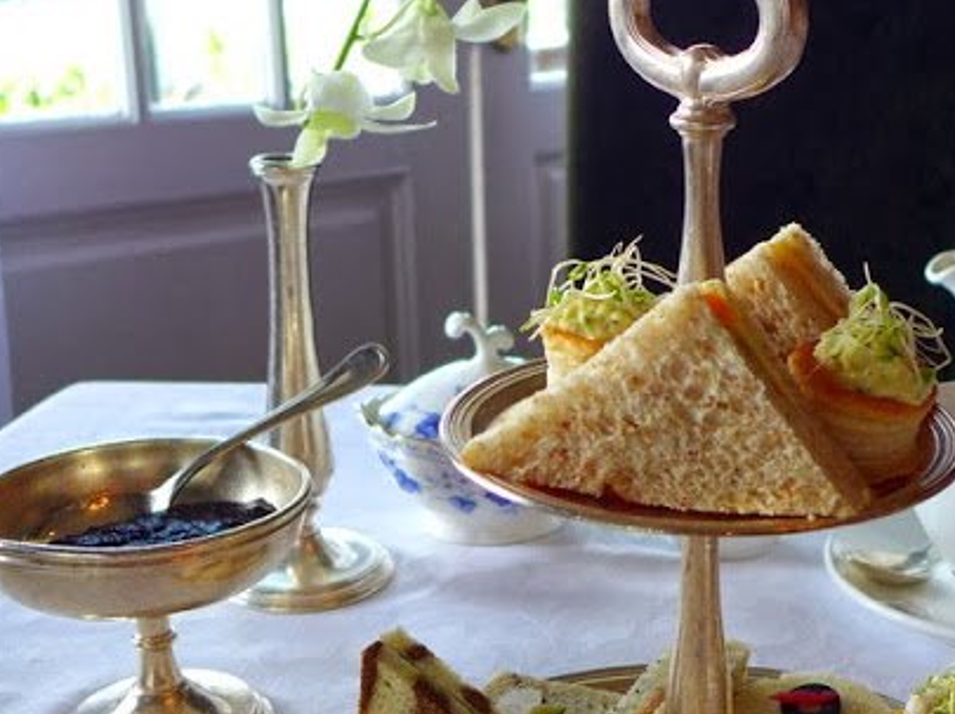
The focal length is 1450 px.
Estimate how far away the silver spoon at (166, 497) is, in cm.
74.3
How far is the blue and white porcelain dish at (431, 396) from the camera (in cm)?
90.6
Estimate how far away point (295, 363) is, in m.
0.854
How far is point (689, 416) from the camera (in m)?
0.512
